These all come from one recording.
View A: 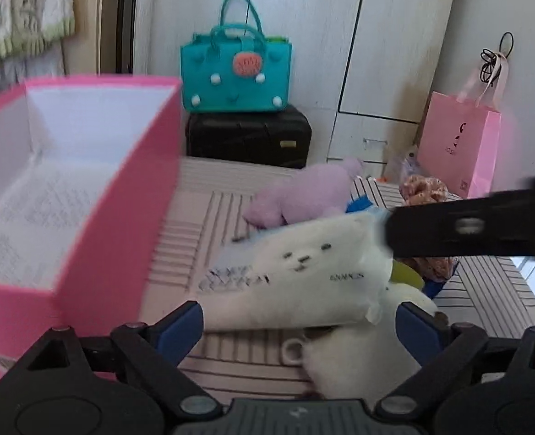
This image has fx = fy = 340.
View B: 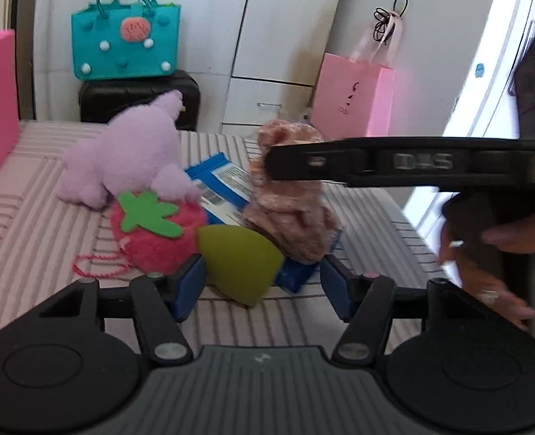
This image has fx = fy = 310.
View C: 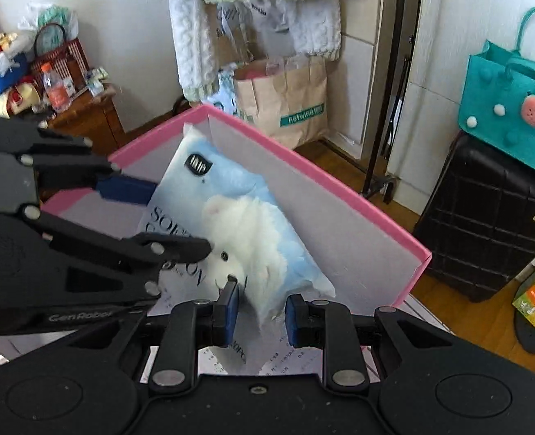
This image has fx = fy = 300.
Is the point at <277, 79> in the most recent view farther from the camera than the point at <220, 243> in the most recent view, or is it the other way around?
point at <277, 79> in the most recent view

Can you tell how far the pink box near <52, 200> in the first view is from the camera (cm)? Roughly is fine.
30

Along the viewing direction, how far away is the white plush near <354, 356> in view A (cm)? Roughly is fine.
16

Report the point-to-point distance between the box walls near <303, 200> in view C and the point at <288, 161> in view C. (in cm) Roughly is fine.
3

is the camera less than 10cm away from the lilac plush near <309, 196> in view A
no

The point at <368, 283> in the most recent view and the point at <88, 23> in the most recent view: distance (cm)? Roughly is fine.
132

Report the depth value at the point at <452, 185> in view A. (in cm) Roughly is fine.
87

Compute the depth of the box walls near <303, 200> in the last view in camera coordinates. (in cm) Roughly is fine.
21

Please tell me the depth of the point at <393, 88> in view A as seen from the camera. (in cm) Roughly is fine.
110

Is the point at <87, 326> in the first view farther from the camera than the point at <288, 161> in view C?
no

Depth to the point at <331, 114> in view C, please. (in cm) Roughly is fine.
121

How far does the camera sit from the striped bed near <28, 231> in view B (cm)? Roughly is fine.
17

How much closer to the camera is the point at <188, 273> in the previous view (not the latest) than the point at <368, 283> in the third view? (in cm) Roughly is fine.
9

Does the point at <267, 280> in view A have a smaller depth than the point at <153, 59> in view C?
yes

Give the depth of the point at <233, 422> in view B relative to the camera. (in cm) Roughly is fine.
4

